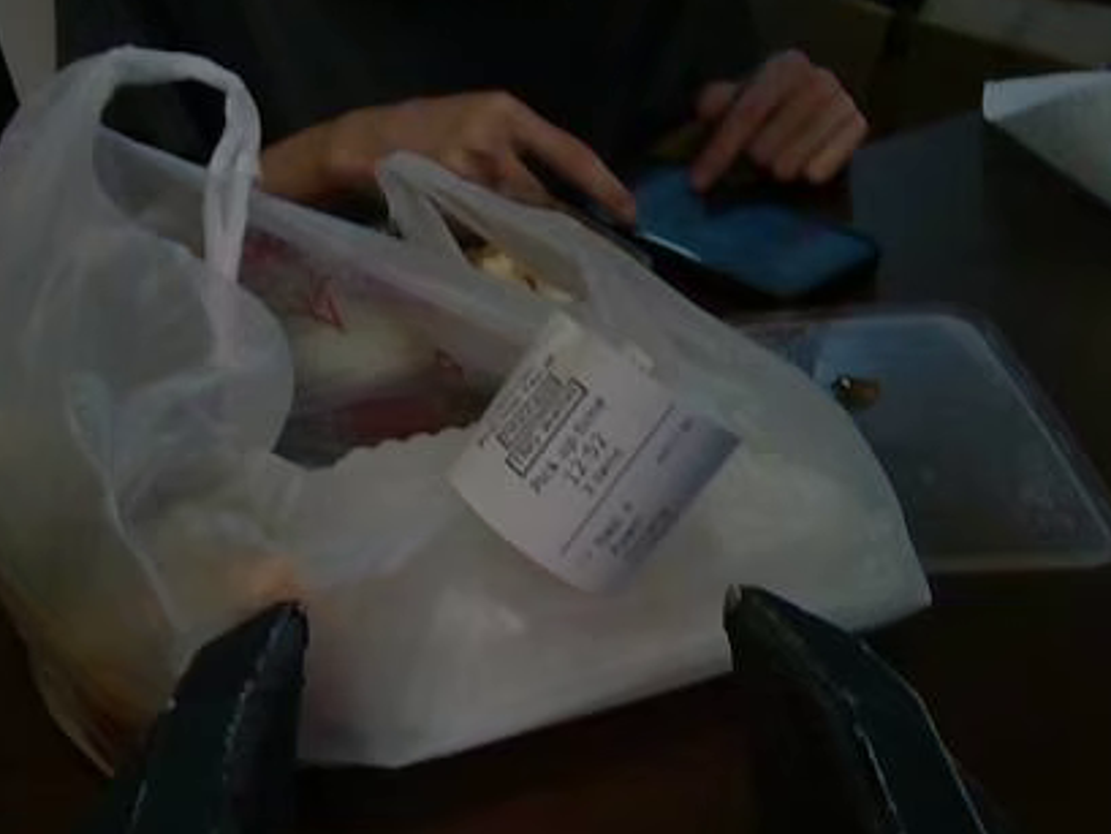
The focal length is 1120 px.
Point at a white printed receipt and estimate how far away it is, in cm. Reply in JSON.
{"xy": [585, 463], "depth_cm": 26.8}
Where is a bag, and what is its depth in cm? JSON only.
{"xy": [131, 389], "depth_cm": 29.2}
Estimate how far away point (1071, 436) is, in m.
0.404
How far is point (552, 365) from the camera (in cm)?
28.1
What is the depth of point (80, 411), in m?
0.280
